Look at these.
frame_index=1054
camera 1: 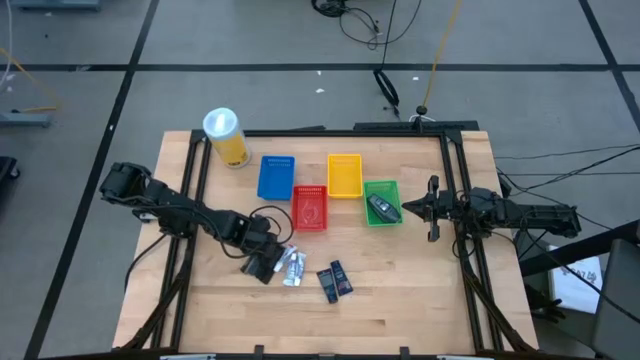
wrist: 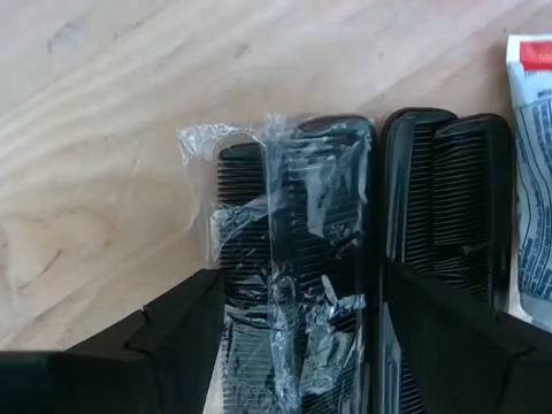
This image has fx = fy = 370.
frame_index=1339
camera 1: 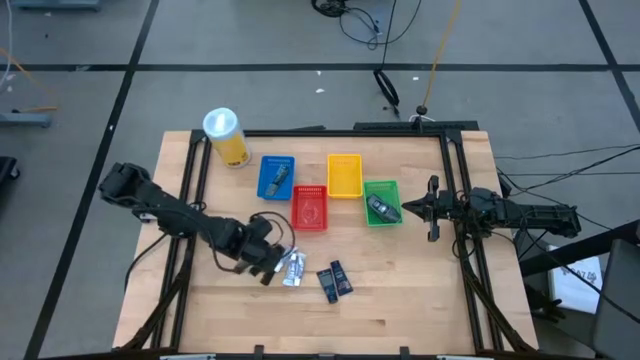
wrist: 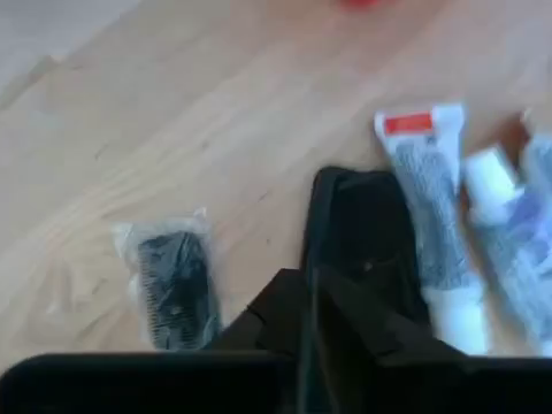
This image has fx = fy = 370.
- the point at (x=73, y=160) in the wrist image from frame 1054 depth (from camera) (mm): 98
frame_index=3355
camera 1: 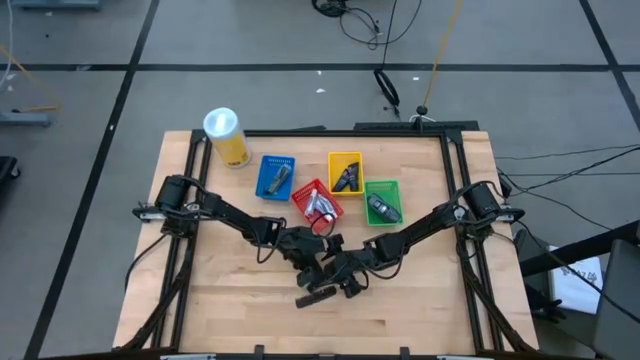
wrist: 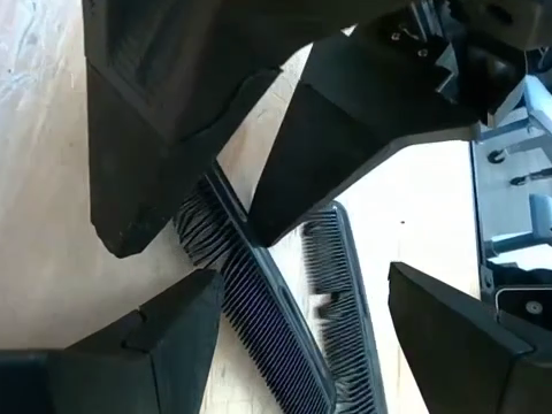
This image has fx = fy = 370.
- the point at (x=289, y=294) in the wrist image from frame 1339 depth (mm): 82
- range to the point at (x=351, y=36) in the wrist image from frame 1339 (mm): 159
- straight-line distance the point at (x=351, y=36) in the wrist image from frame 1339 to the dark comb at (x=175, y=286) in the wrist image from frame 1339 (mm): 132
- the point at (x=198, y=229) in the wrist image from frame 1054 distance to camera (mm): 108
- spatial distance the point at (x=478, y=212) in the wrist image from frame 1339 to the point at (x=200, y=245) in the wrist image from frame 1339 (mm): 116
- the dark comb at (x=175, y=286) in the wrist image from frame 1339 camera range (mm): 161
